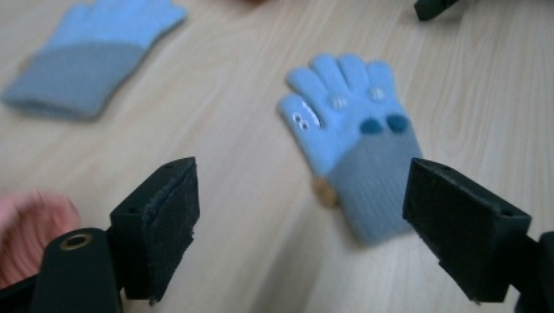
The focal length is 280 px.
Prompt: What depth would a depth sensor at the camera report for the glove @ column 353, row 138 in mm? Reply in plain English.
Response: The glove @ column 353, row 138 sits about 172 millimetres away.

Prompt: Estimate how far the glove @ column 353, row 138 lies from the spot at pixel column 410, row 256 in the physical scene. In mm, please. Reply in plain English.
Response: My estimate is 72 millimetres.

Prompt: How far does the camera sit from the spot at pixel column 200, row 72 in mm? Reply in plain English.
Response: That's 203 millimetres.

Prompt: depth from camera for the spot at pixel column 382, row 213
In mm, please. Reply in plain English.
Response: I'd estimate 148 millimetres.

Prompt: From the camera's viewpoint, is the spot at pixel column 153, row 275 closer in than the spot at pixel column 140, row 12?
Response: Yes.

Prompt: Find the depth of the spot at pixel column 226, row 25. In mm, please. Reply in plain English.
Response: I'd estimate 230 millimetres.

